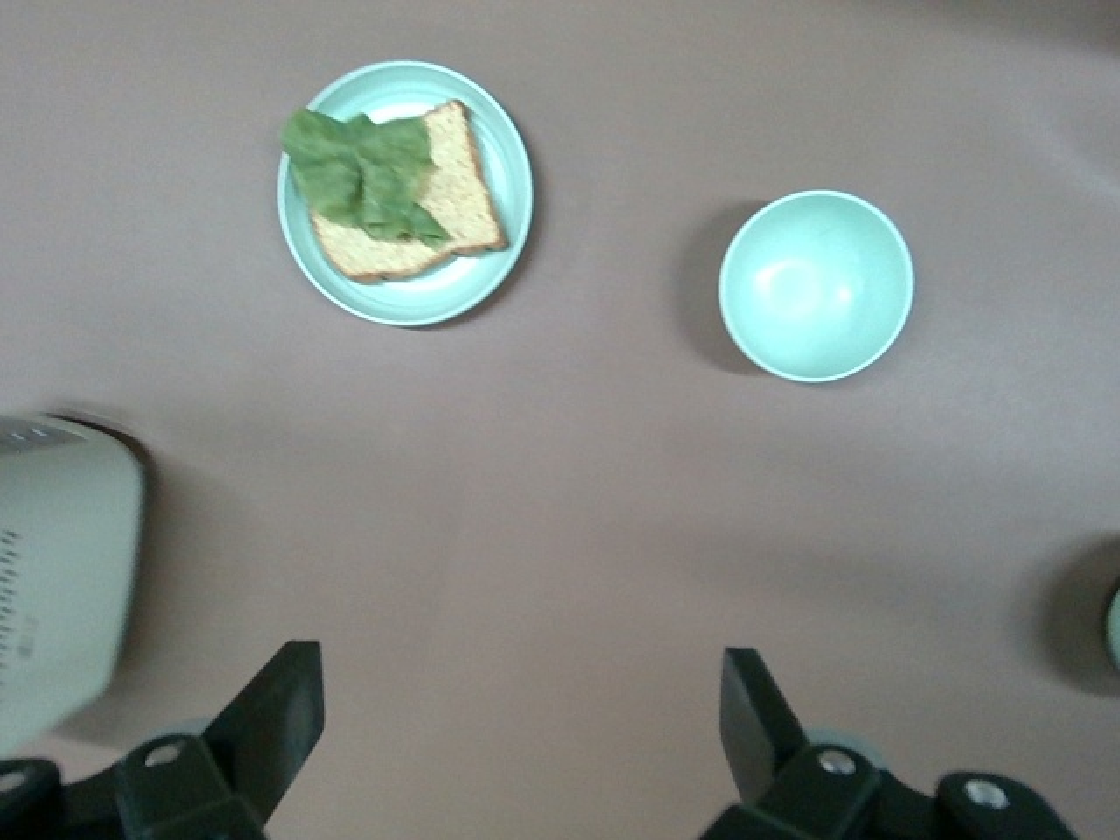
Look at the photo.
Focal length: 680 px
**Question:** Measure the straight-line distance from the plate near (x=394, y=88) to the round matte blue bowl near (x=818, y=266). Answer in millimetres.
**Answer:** 360 millimetres

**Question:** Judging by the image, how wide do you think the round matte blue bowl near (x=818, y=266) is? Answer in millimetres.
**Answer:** 138 millimetres

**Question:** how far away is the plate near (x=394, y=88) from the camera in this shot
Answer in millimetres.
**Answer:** 530 millimetres

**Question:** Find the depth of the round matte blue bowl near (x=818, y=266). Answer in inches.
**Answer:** 20.6 inches

